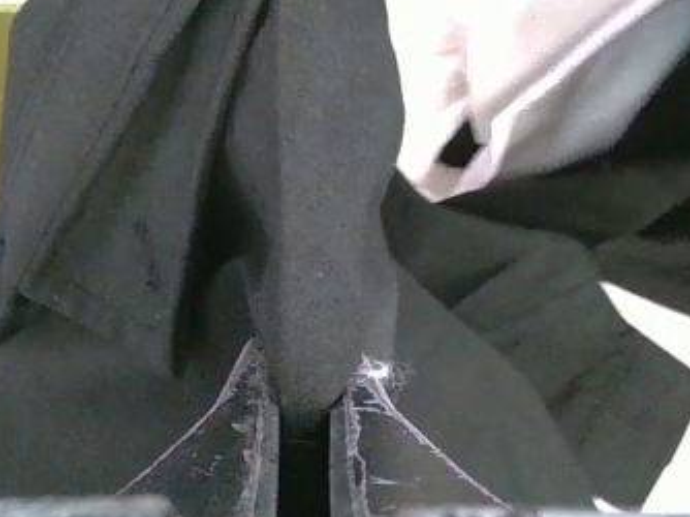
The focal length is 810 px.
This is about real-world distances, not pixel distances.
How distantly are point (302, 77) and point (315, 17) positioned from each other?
14 mm

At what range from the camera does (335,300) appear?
123mm

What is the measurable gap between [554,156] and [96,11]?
311 mm

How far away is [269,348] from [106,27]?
81 mm

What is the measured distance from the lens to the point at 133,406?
17.0 centimetres

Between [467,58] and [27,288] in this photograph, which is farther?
[467,58]

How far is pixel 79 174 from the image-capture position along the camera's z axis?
0.551 ft

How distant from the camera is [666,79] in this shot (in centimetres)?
37.3

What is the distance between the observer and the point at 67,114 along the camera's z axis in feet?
0.552

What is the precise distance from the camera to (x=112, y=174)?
16.7 cm

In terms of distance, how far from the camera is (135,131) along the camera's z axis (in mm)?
163

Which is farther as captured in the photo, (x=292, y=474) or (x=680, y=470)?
(x=680, y=470)

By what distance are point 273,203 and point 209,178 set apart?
28mm

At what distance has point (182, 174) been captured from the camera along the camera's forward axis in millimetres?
157

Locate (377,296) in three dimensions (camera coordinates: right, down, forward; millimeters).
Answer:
(5, 7, 138)

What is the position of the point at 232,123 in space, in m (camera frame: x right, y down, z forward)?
(-0.021, -0.025, 0.147)

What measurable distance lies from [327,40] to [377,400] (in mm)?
68

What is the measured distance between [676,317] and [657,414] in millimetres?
77

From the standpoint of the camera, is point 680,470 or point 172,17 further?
point 680,470

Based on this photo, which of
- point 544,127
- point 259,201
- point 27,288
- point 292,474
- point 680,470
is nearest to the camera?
point 292,474

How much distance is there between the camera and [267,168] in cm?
13.5

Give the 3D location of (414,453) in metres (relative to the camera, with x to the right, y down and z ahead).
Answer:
(0.008, 0.022, 0.093)

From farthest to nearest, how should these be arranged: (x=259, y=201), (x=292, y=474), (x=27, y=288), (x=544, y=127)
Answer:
1. (x=544, y=127)
2. (x=27, y=288)
3. (x=259, y=201)
4. (x=292, y=474)
